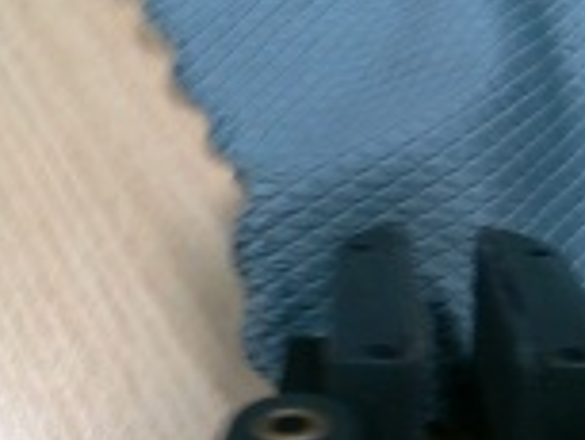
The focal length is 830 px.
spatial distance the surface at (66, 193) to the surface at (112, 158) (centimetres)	1
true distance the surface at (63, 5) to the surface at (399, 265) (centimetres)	9
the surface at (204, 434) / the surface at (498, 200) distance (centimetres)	5
